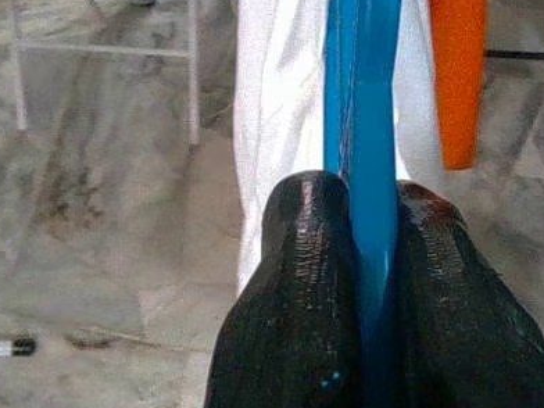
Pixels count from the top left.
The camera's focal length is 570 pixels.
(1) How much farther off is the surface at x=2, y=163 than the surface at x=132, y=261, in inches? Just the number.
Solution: 7.3
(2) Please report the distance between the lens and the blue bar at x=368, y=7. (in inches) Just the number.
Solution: 3.1
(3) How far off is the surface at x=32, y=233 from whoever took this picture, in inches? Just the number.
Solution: 41.2
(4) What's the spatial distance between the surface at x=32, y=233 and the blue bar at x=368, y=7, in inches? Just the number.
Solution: 41.9
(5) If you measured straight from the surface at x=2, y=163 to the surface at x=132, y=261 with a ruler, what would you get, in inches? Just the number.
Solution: 15.7
